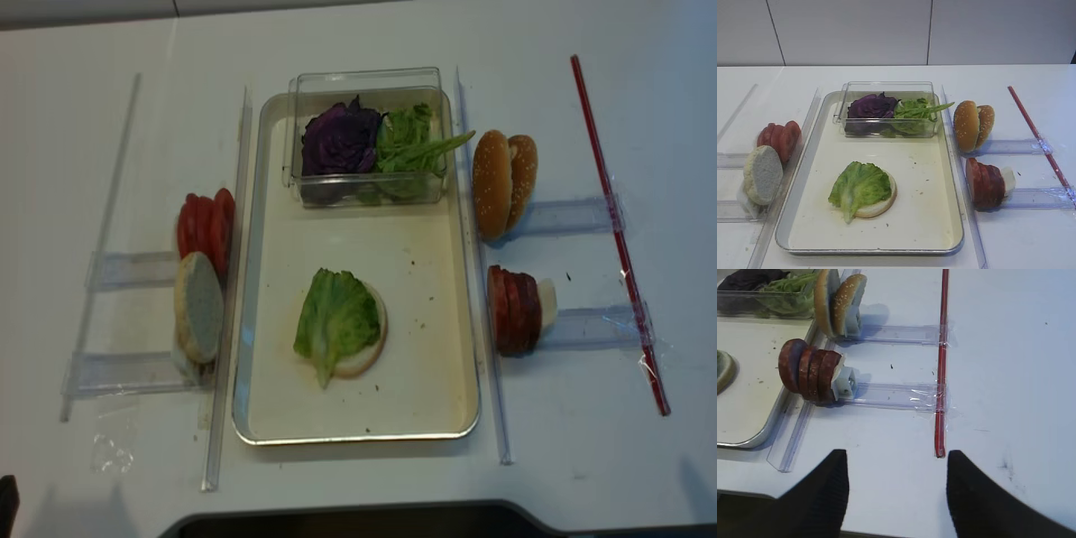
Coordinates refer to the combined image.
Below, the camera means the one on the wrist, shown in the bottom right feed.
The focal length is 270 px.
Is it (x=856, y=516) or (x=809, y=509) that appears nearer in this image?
(x=809, y=509)

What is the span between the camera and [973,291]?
0.474 metres

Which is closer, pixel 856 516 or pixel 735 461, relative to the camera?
pixel 856 516

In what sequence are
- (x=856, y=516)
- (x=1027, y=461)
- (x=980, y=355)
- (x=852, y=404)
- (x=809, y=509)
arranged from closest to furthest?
(x=809, y=509)
(x=856, y=516)
(x=1027, y=461)
(x=852, y=404)
(x=980, y=355)

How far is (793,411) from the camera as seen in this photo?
0.345 m

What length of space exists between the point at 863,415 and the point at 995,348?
0.210 m

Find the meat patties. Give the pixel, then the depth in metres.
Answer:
[810, 370], 0.305 metres

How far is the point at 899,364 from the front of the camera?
384 mm

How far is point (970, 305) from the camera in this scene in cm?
45.1

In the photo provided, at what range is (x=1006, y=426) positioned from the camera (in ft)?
1.041

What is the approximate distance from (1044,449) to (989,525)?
26.6 centimetres

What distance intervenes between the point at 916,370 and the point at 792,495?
1.009 feet

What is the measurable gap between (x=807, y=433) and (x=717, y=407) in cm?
12.9

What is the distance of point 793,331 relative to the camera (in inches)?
17.05

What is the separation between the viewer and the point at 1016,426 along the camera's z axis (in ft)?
1.040

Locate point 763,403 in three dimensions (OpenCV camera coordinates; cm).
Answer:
(-17.3, 1.1, 35.4)

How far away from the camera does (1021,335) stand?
0.404m

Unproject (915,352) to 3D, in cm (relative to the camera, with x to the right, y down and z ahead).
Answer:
(2.6, -6.1, 39.7)
